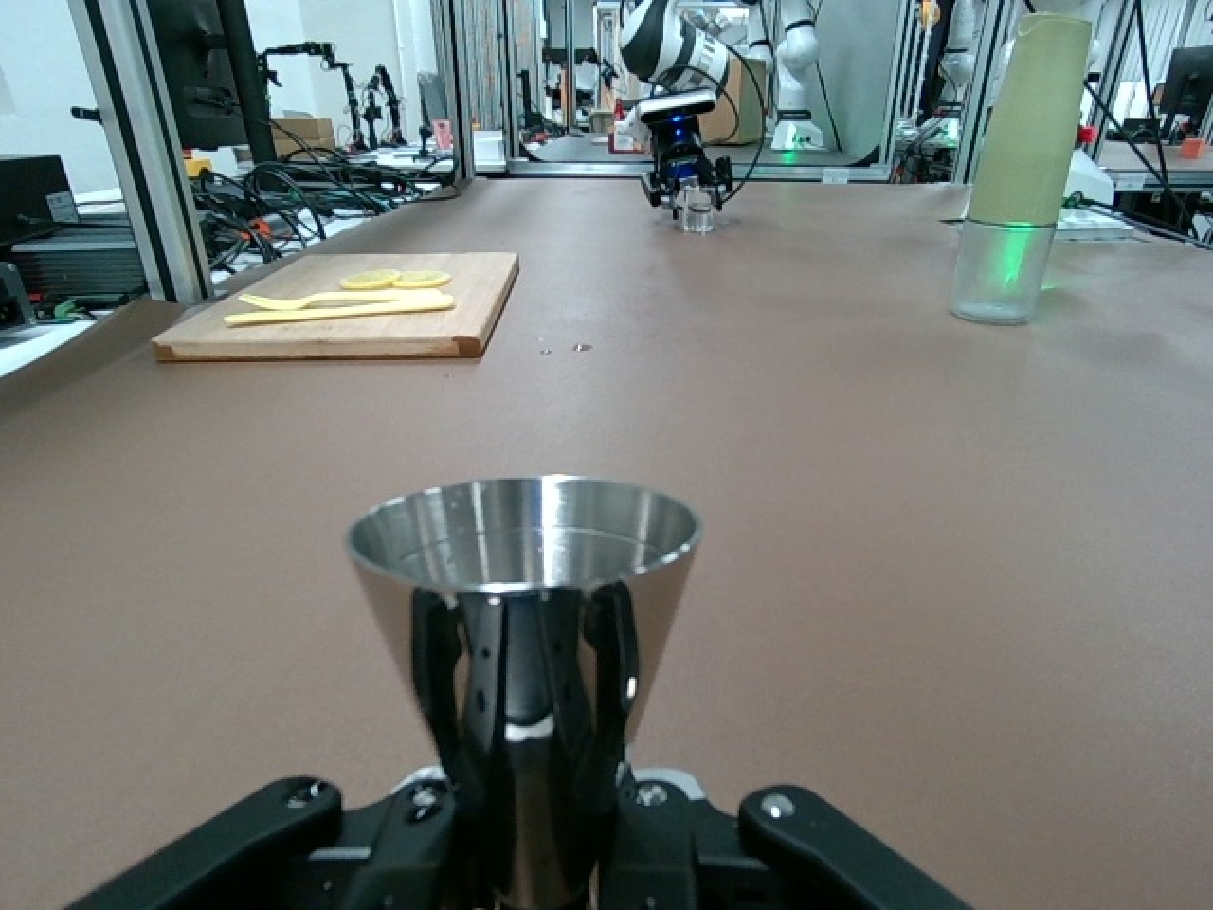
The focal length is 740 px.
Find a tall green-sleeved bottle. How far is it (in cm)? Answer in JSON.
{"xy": [1014, 171], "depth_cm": 58.7}
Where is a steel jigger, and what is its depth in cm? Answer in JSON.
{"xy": [525, 588], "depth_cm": 8.7}
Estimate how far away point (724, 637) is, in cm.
26.3
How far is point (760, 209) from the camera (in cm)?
131.4
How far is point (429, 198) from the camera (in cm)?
140.2
